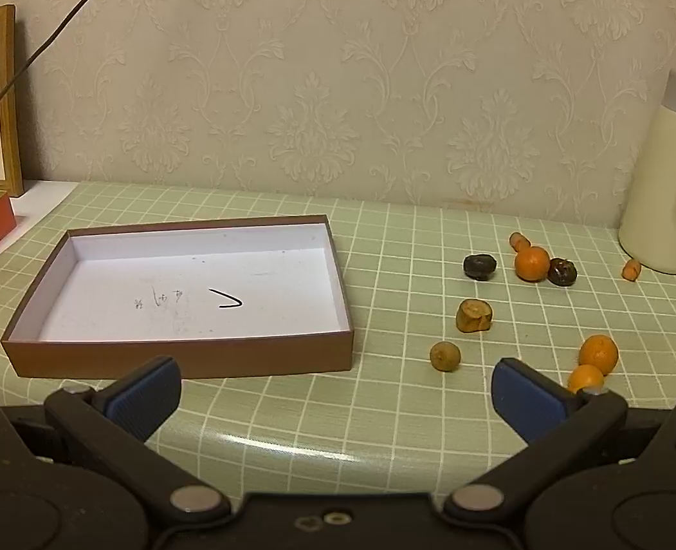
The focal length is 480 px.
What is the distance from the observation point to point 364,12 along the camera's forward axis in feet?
1.813

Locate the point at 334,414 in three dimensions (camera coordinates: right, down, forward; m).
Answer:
(-0.003, 0.111, 0.369)

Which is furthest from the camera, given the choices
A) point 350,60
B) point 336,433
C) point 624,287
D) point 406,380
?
point 350,60

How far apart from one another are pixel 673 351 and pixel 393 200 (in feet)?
1.443

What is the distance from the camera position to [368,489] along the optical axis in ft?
1.107

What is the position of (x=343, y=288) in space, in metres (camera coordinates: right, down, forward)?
(0.005, 0.012, 0.436)

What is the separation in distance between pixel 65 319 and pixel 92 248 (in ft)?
0.375

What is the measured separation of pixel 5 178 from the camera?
0.680m

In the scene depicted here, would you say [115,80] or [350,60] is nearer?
[350,60]

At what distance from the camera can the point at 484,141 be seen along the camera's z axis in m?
0.623

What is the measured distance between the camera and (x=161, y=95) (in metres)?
0.653

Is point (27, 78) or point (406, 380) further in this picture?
point (27, 78)

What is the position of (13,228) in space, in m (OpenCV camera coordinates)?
(-0.491, -0.063, 0.601)

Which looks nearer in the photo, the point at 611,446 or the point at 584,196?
the point at 611,446

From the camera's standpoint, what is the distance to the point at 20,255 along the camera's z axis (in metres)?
0.542

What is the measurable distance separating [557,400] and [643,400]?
35.9cm

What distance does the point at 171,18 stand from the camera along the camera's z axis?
0.586 metres

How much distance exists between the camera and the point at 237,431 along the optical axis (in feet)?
1.150

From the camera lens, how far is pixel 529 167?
63.1 centimetres

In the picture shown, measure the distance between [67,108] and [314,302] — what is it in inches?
22.28

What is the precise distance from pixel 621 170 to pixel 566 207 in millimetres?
104

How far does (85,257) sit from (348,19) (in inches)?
17.89

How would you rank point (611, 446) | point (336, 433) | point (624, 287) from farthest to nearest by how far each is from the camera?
1. point (624, 287)
2. point (336, 433)
3. point (611, 446)
